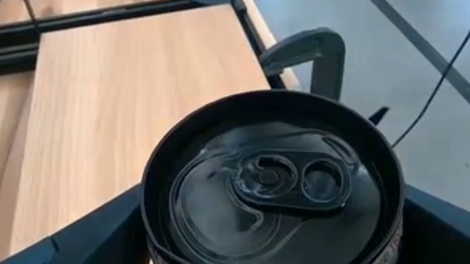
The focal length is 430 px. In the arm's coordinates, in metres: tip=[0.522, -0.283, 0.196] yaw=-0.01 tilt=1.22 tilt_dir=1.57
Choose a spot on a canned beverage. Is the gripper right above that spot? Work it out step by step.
Canned beverage: pixel (269, 214)
Spot straight below the gripper: (275, 197)
Error right in the picture ≈ -0.003 m
Error up in the picture ≈ -0.016 m
Picture right, in the arm's axes = (cos(yaw), sin(yaw)) = (cos(-0.01), sin(-0.01)) = (1.000, -0.010)
Picture up, in the arm's axes = (-sin(yaw), cos(yaw)) = (0.010, 1.000)
Move = error right × picture right + error up × picture up = -0.003 × (1.000, -0.010) + (-0.016) × (0.010, 1.000) = (-0.003, -0.016) m
New position = tip + move = (0.522, -0.283) + (-0.003, -0.016) = (0.519, -0.299) m
Distance to move = √((-0.003)² + (-0.016)²) = 0.016 m
Lined up (within 0.02 m)? 0.016 < 0.02, so yes
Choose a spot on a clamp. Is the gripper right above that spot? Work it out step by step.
Clamp: pixel (310, 57)
Spot straight below the gripper: (275, 197)
Error right in the picture ≈ 0.059 m
Error up in the picture ≈ 0.288 m
Picture right, in the arm's axes = (cos(yaw), sin(yaw)) = (cos(-0.01), sin(-0.01)) = (1.000, -0.010)
Picture up, in the arm's axes = (-sin(yaw), cos(yaw)) = (0.010, 1.000)
Move = error right × picture right + error up × picture up = 0.059 × (1.000, -0.010) + 0.288 × (0.010, 1.000) = (0.062, 0.287) m
New position = tip + move = (0.522, -0.283) + (0.062, 0.287) = (0.584, 0.004) m
Distance to move = √(0.062² + 0.287²) = 0.294 m
Lined up (within 0.02 m)? 0.294 ≥ 0.02, so no
